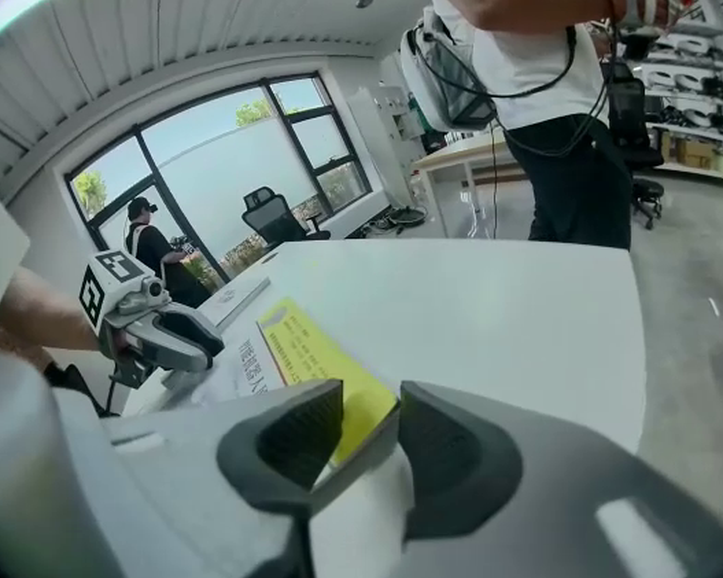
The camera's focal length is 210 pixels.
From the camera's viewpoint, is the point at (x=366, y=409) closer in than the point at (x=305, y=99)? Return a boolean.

True

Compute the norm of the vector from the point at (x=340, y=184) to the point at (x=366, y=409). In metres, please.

3.37 m.

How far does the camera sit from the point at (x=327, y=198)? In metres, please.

2.83 m.

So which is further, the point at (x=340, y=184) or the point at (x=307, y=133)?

The point at (x=340, y=184).

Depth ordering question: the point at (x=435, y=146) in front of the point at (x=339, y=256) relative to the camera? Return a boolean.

False

